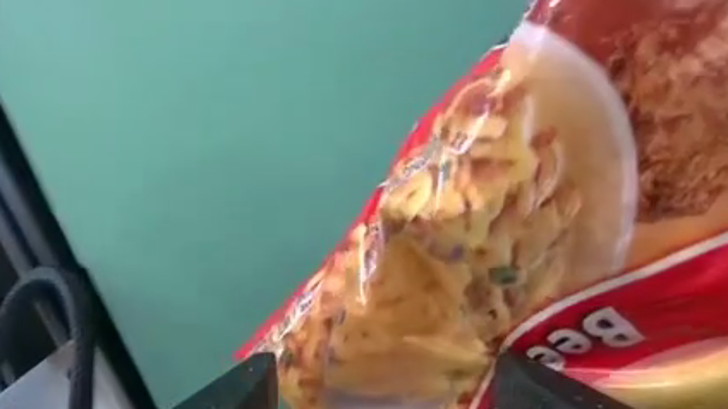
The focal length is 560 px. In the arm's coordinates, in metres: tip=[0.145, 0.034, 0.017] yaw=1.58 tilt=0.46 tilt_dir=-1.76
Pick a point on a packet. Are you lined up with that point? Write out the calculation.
Packet: pixel (596, 200)
Going straight down, the gripper lands at: (442, 322)
Gap right in the picture ~ 0.032 m
Gap up in the picture ~ 0.036 m
Picture right, in the arm's axes = (cos(yaw), sin(yaw)) = (cos(1.58), sin(1.58)) = (-0.009, 1.000)
Picture up, in the arm's axes = (-sin(yaw), cos(yaw)) = (-1.000, -0.009)
Move = gap right * picture right + gap up * picture up = 0.032 * (-0.009, 1.000) + 0.036 * (-1.000, -0.009) = (-0.036, 0.032) m
New position = tip + move = (0.145, 0.034) + (-0.036, 0.032) = (0.109, 0.066) m
Length of the move = sqrt((-0.036)**2 + 0.032**2) = 0.048 m
Lined up (within 0.02 m)? 0.048 >= 0.02, so no
